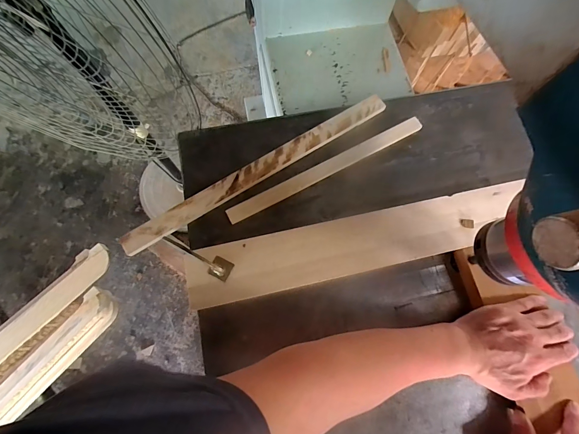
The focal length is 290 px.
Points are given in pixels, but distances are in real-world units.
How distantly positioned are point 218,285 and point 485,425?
40.3 cm

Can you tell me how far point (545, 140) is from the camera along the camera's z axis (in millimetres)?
203

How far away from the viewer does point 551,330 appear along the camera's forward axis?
0.37 m

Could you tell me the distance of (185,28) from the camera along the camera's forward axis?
1734 mm

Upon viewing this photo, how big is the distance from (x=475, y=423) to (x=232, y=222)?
43.0 centimetres

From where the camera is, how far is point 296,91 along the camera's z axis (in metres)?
0.81

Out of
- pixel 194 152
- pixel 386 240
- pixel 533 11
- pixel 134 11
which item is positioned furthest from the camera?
pixel 134 11

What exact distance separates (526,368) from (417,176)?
292 mm

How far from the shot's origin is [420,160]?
19.41 inches

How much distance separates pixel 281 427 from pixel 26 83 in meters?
0.78

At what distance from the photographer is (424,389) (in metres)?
0.40

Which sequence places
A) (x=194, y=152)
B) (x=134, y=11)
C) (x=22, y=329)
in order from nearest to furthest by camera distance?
(x=194, y=152)
(x=22, y=329)
(x=134, y=11)

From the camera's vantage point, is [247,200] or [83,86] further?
[83,86]

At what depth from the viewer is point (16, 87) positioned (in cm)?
57.9

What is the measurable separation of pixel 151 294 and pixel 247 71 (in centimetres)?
126.5

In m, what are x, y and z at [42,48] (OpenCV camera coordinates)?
(-0.479, -0.328, 0.572)

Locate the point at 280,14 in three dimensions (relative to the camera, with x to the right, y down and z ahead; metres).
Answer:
(-0.026, -0.548, 0.798)

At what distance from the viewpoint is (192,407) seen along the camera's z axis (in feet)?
0.64

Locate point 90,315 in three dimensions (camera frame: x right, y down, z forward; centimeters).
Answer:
(-72.3, 36.0, 107.3)

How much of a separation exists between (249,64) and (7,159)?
1339mm

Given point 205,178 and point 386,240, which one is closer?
point 386,240

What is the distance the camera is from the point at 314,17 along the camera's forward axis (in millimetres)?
835

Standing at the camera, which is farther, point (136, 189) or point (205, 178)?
point (136, 189)
